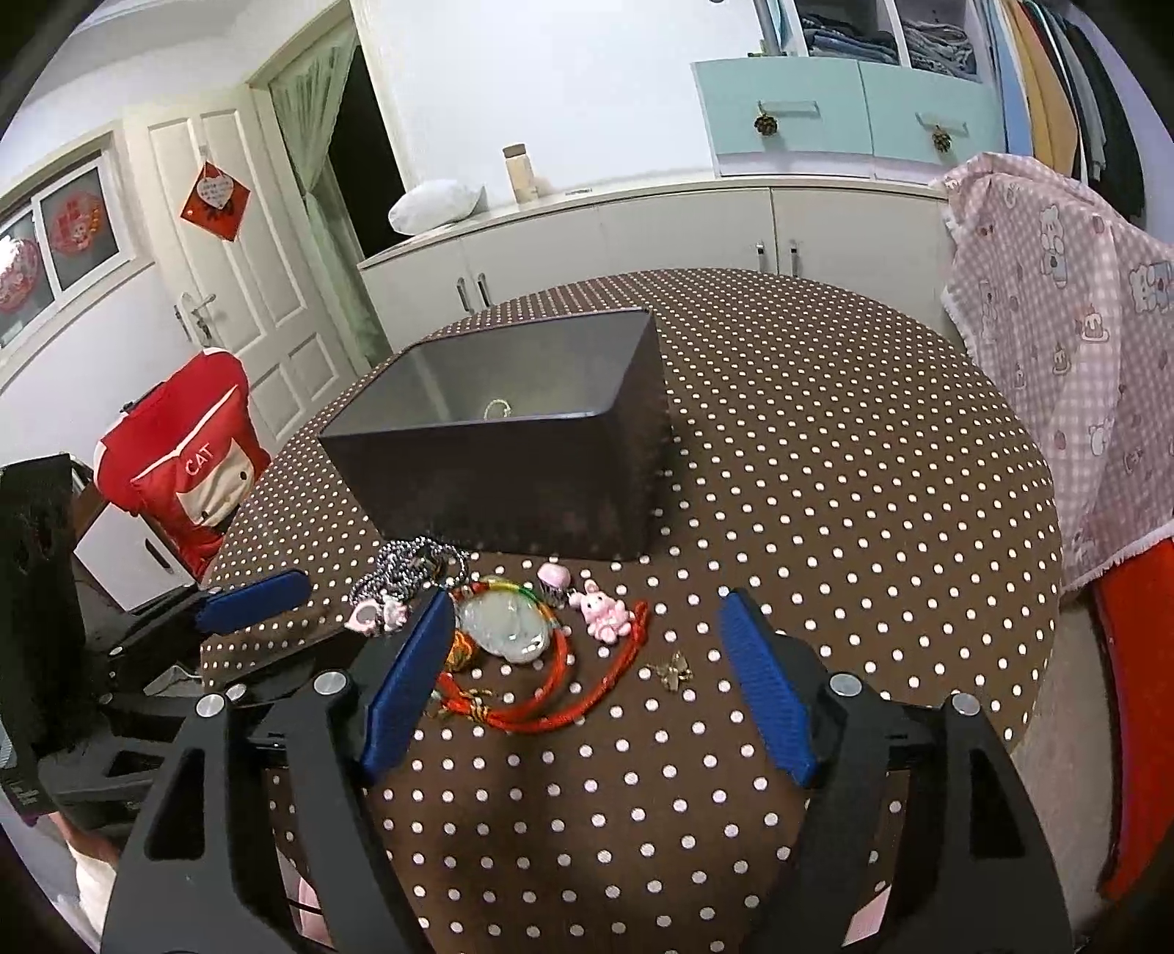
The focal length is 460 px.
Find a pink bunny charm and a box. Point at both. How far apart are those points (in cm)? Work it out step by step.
Pink bunny charm: pixel (609, 621), depth ≈ 15.3 cm
Box: pixel (511, 439), depth ≈ 14.9 cm
Offset across the image ≈ 7.1 cm
Depth offset = 15.3 - 14.9 = 0.4 cm
Distance = sqrt(offset across the image^2 + depth offset^2) = sqrt(7.1^2 + 0.4^2) = 7.1 cm
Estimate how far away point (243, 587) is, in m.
0.15
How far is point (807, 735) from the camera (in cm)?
6.1
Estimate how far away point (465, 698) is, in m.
0.14
